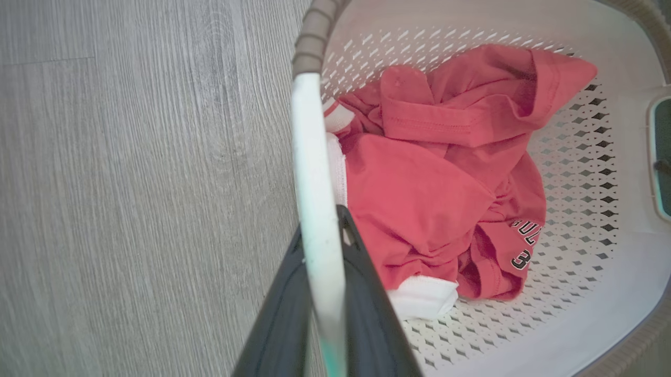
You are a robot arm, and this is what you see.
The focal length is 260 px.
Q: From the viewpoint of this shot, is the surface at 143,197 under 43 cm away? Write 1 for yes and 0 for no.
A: 1
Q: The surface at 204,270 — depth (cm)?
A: 22.5 cm.
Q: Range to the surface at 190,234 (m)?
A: 0.225 m.
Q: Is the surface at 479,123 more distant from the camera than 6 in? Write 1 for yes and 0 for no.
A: 1
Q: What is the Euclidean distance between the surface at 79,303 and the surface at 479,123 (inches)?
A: 13.9 in.
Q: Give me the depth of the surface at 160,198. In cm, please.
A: 22.1 cm.
